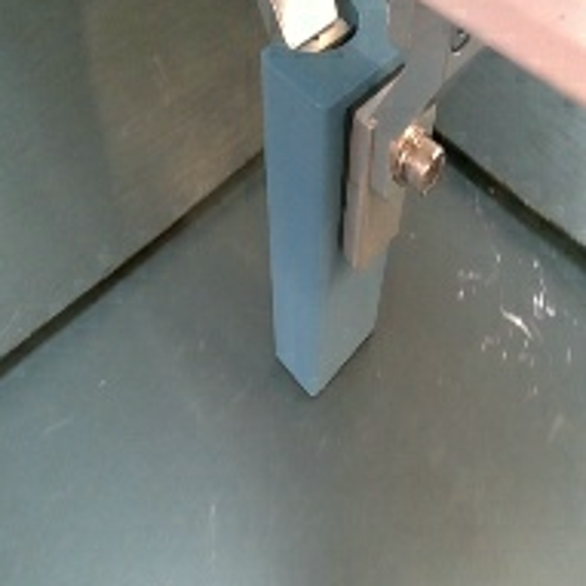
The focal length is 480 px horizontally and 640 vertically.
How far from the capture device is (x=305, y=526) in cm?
16.7

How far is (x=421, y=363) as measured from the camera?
7.73 inches

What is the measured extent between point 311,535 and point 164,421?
6.5 cm

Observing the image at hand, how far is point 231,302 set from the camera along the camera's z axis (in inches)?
8.30

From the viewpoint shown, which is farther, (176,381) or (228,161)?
(228,161)

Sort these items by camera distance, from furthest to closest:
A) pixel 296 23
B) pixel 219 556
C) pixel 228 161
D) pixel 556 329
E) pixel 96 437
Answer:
pixel 228 161 → pixel 556 329 → pixel 96 437 → pixel 219 556 → pixel 296 23

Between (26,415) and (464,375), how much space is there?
0.570 ft

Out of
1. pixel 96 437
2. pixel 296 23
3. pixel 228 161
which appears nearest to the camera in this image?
pixel 296 23

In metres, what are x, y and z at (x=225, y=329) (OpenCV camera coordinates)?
(-0.028, 0.012, 0.204)

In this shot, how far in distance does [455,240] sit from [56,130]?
0.178 meters

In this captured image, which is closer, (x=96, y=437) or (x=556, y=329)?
(x=96, y=437)

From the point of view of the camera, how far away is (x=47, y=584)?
15.9 cm

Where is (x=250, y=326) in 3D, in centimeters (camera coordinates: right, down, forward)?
(-1.8, 1.1, 20.5)

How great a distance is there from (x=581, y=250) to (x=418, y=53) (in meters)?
0.158

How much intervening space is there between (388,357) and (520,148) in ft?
0.340

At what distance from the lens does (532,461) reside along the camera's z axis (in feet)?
0.580

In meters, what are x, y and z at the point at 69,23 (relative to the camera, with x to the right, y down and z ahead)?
(-0.090, -0.081, 0.196)

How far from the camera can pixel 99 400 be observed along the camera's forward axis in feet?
0.622

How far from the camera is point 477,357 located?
19.7 centimetres

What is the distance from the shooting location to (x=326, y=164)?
0.128 m

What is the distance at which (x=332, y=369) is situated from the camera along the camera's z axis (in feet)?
0.620

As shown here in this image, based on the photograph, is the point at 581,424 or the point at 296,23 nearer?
the point at 296,23

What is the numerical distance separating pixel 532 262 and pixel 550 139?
0.143 feet
